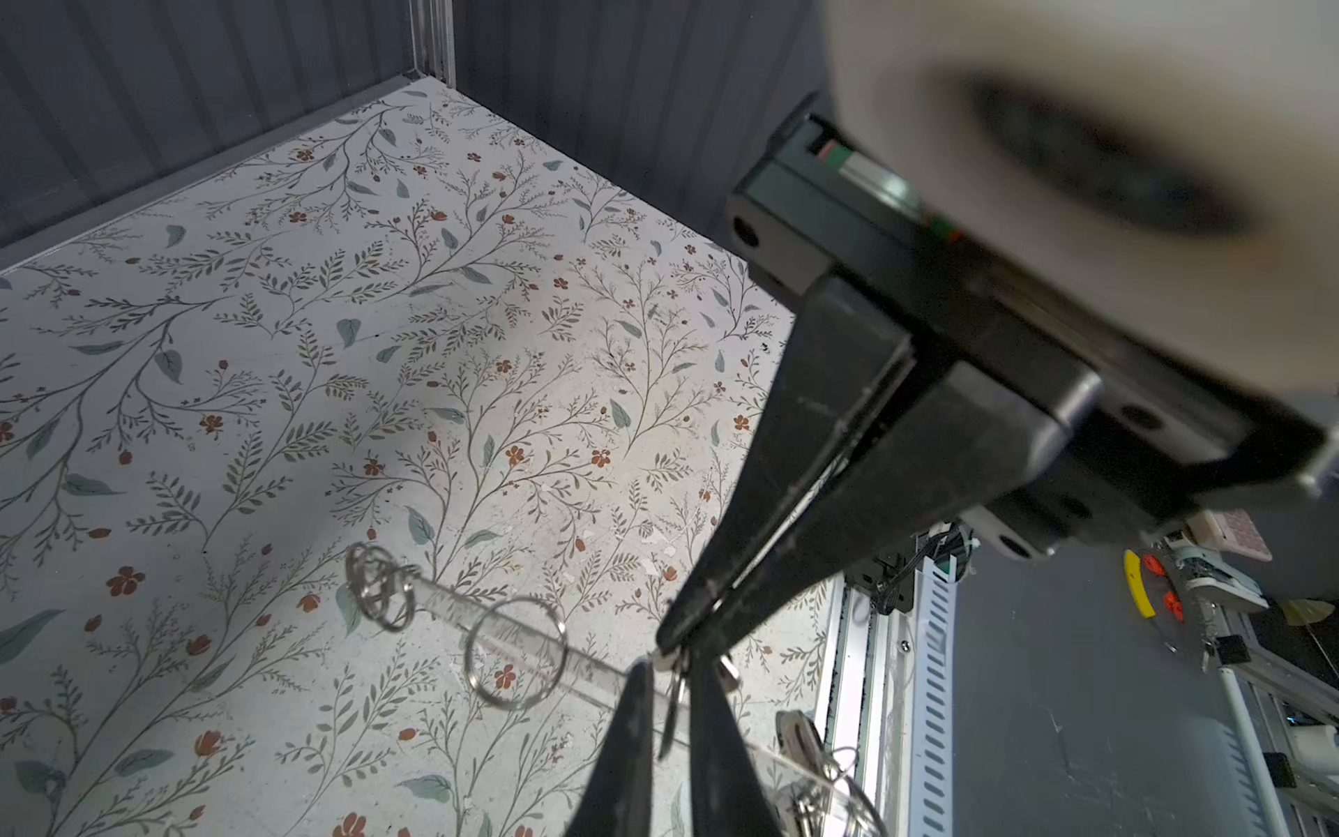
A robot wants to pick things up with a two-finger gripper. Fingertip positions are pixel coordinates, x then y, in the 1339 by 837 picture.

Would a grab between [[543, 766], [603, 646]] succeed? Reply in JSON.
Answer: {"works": false, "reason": "off_balance"}

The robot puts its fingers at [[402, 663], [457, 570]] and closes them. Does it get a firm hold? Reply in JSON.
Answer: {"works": true}

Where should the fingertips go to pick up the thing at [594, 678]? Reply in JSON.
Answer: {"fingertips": [[504, 644], [525, 606]]}

